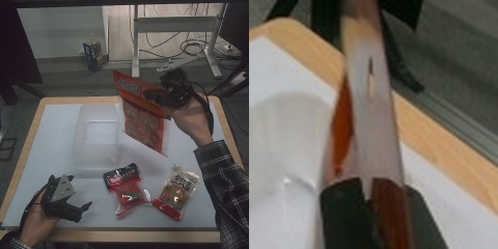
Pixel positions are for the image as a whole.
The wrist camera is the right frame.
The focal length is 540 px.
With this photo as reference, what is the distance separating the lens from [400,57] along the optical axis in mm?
1616

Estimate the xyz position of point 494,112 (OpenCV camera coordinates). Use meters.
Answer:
(0.332, -0.030, 1.552)

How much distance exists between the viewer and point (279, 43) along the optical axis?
0.65 meters

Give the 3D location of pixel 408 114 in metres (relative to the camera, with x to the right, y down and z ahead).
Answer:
(0.034, -0.009, 0.572)

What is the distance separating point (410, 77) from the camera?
62.83 inches

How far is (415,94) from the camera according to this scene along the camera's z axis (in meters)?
1.58

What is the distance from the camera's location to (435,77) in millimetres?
1639

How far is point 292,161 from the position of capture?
0.46 m

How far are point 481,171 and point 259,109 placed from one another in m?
0.23

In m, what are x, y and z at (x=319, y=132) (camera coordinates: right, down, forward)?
(-0.045, 0.006, 0.436)

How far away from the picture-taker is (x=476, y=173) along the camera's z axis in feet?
1.72

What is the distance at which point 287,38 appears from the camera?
0.65 m

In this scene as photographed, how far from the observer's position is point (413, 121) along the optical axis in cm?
56.6
